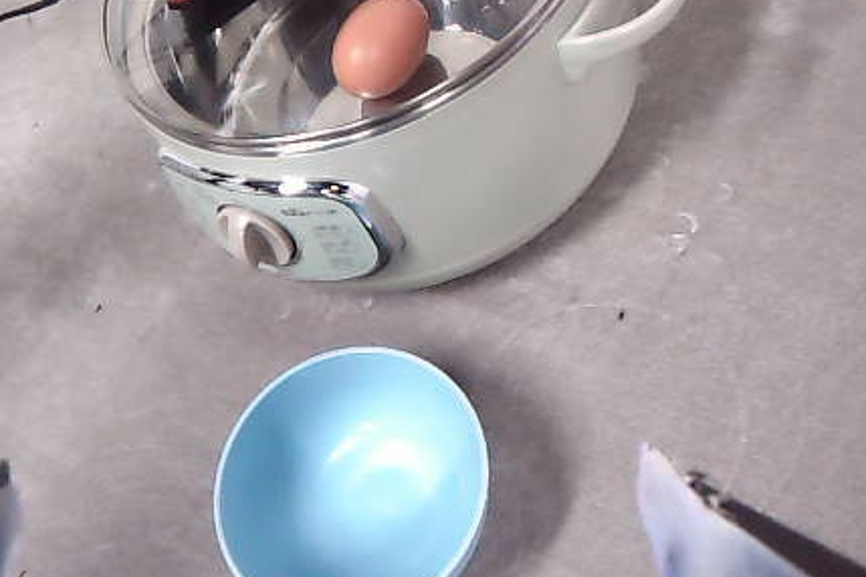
- In this gripper-camera view, which is farther from the fingertips: the brown egg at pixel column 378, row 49 or the bowl at pixel column 352, row 483?
- The brown egg
- Toward the brown egg at pixel column 378, row 49, how far does the pot at pixel column 406, row 190 need to go in each camera direction: left/right, up/down, forward/back? [metres]
- Left: 0.009m; up: 0.078m; forward: 0.068m
